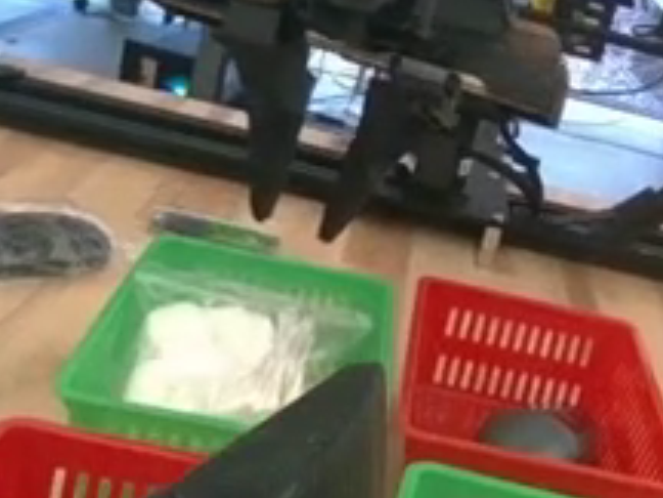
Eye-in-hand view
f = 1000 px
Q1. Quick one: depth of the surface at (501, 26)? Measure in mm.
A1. The depth is 389 mm.

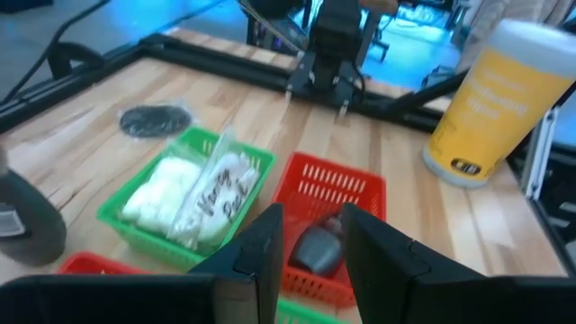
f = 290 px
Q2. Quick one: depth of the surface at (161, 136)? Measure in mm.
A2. The depth is 416 mm.

